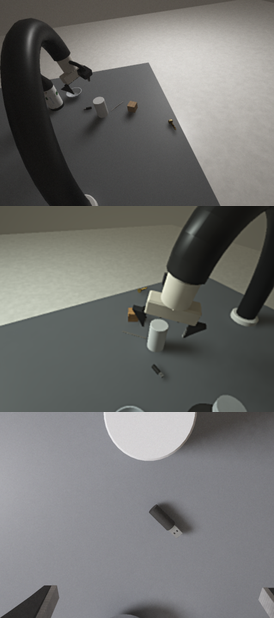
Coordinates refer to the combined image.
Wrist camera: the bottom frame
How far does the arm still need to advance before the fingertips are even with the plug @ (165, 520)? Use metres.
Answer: 0.116
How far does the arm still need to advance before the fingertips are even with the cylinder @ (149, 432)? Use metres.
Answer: 0.056
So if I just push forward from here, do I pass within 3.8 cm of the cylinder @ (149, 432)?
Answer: no
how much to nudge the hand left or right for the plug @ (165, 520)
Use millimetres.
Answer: 18 right
